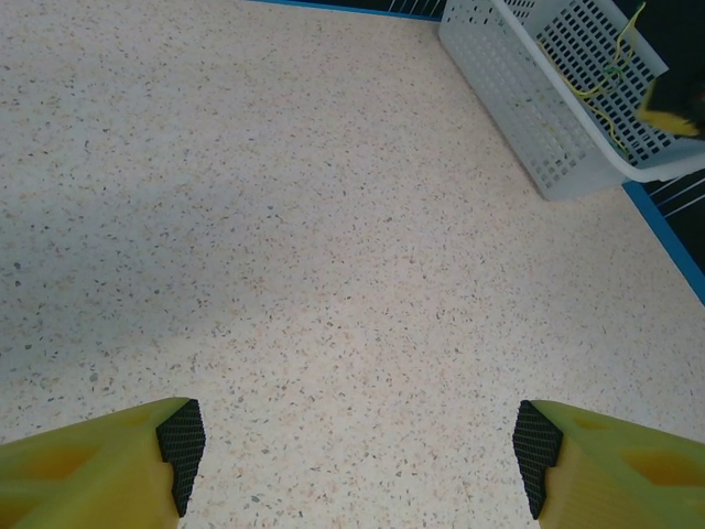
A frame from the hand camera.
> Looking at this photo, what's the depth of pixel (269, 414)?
11 in
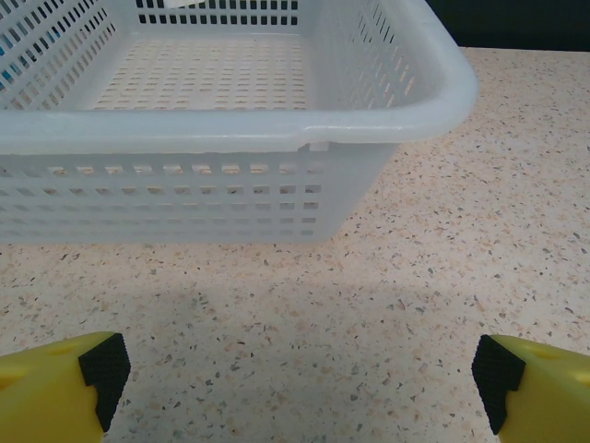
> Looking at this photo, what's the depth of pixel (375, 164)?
5 in
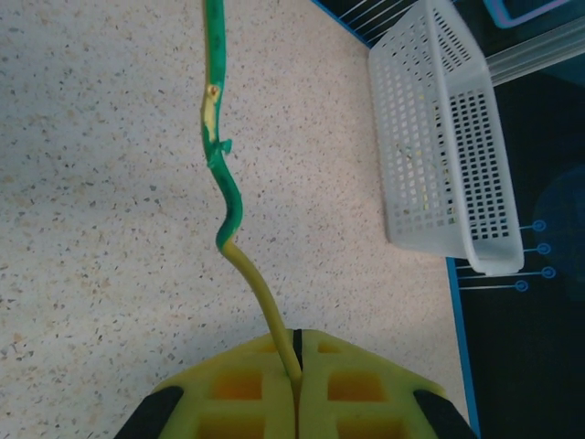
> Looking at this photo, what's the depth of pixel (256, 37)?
13 in
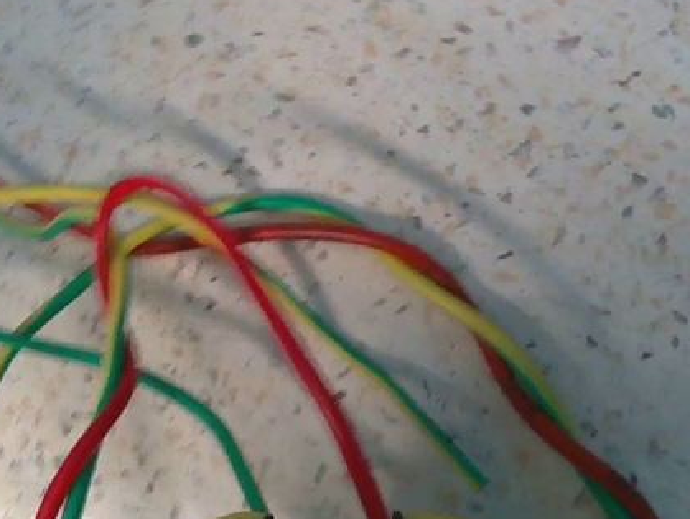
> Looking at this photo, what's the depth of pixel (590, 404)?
4 in
